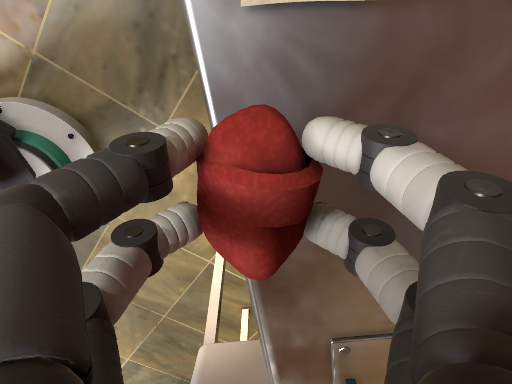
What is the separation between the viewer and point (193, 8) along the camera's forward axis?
0.538 feet

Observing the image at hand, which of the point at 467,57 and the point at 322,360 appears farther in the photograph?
the point at 322,360

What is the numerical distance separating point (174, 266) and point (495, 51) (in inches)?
56.90

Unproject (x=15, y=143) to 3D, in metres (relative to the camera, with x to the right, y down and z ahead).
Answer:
(-0.724, -0.146, 1.055)

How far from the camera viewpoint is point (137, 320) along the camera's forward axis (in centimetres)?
167.8

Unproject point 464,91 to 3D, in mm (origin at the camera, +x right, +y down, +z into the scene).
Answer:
(109, -53, 183)

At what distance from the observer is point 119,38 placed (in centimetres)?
100.8

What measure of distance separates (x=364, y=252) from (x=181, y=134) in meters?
0.072

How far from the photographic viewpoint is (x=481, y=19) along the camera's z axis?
0.165 meters

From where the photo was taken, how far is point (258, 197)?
0.109m

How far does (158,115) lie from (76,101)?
0.843 ft

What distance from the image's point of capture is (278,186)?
0.108m

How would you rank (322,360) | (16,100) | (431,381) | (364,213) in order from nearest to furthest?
(431,381) → (364,213) → (322,360) → (16,100)

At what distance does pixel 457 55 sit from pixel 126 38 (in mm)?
1029

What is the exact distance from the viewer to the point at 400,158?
9.4 centimetres

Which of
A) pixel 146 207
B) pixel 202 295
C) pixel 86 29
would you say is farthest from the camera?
pixel 202 295

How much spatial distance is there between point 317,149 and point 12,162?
120.2 centimetres

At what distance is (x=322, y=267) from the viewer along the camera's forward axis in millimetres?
252

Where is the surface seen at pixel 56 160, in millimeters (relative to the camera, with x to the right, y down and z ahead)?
(-632, -100, 1110)

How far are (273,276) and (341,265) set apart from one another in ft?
0.163

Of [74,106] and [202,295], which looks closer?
[74,106]

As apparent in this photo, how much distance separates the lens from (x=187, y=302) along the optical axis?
5.269 ft

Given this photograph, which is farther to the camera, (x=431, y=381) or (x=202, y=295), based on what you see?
(x=202, y=295)
